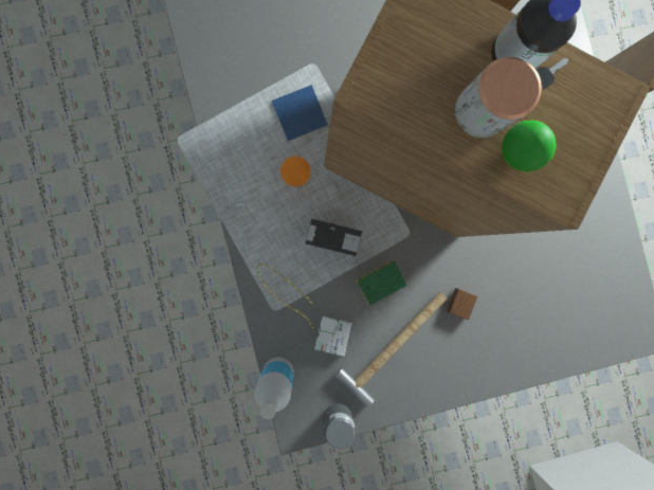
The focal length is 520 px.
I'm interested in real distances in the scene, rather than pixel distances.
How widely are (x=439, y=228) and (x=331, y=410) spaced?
0.514m

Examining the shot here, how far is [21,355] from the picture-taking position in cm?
201.1

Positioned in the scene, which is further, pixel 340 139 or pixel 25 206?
pixel 25 206

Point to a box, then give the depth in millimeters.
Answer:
(333, 237), 1207 millimeters

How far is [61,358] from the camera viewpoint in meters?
2.016

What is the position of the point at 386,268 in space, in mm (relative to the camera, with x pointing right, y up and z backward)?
(145, -57, -1261)

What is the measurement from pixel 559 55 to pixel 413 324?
0.721 metres

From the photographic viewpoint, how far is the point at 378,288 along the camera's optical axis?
1260 mm

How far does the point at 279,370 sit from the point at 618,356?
0.850 meters

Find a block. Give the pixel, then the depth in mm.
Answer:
(461,304), 1263 mm

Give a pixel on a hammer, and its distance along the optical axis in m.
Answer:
[387,352], 1.262 m

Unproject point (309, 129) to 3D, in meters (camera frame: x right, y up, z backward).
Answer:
(-0.043, 0.284, -1.278)

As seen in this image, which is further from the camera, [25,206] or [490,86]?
[25,206]

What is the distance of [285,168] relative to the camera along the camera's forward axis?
122.1 centimetres

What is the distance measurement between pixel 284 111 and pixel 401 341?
24.83 inches

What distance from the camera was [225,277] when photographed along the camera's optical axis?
2035 millimetres

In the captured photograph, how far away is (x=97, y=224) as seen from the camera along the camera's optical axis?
2.021 m

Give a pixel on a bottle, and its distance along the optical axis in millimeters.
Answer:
(274, 386), 1062 millimeters

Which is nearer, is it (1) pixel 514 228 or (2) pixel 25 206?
(1) pixel 514 228

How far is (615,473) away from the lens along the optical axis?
1859 mm

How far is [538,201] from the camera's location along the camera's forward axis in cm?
71.7
